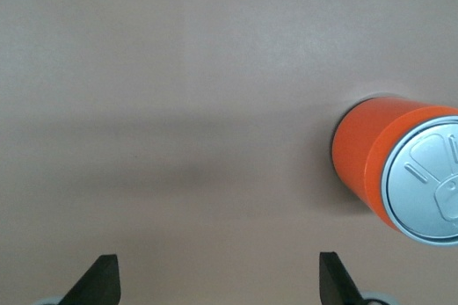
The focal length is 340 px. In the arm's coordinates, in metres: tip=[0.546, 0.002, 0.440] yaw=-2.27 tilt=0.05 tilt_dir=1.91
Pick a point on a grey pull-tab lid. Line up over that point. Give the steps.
Grey pull-tab lid: pixel (449, 174)
Spot straight below the gripper: (240, 126)
Offset right in the picture: about 0.257 m
Offset up in the picture: about -0.032 m
Picture right, in the arm's axes = (cos(yaw), sin(yaw)) = (cos(-2.27), sin(-2.27)) = (-0.644, -0.765)
Picture up, in the arm's axes = (-sin(yaw), cos(yaw)) = (0.765, -0.644)
Move = offset right * picture right + offset up * picture up = 0.257 * (-0.644, -0.765) + (-0.032) * (0.765, -0.644) = (-0.190, -0.176) m
Goal = tip + move = (0.546, 0.002) + (-0.190, -0.176) = (0.356, -0.174) m
Length of the move = sqrt((-0.190)^2 + (-0.176)^2) = 0.259 m
Lined up to begin with (within 0.02 m)? 0.259 >= 0.02, so no
